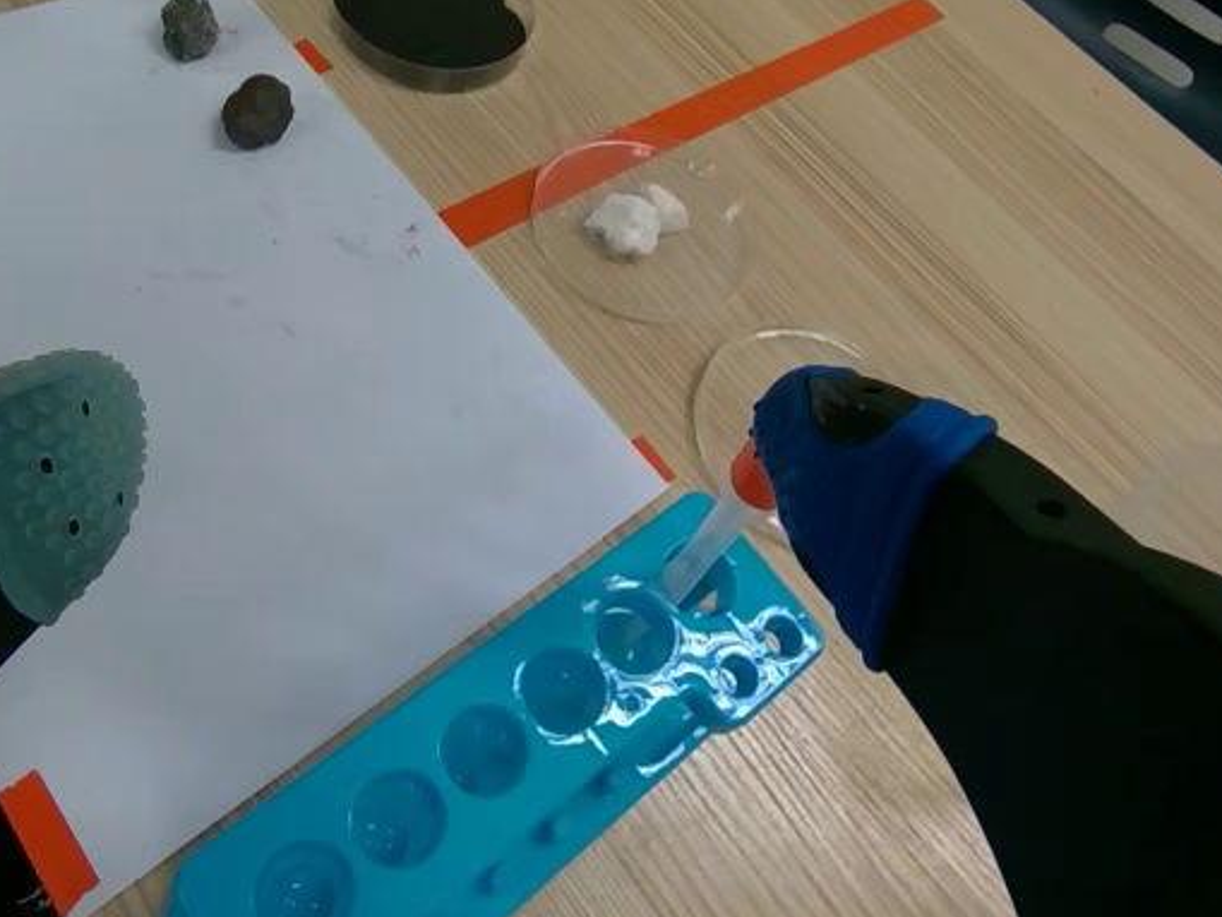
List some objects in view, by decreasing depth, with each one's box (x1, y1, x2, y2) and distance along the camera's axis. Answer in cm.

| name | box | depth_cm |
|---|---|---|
| white chunk | [646, 182, 689, 235] | 37.6 |
| clear petri dish | [531, 130, 749, 324] | 37.5 |
| white chunk | [583, 194, 660, 257] | 36.3 |
| clear petri dish | [694, 326, 869, 490] | 35.7 |
| dark brown rock | [221, 74, 293, 149] | 34.6 |

